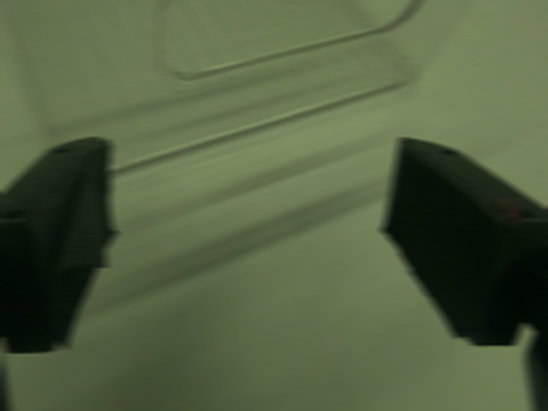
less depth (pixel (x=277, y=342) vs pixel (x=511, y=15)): Pixel (x=277, y=342).
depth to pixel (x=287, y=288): 143 millimeters.
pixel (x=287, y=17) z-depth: 202 millimeters.
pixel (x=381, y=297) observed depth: 149 millimeters.
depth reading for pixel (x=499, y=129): 196 millimeters.
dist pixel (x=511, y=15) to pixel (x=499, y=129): 82 millimeters.
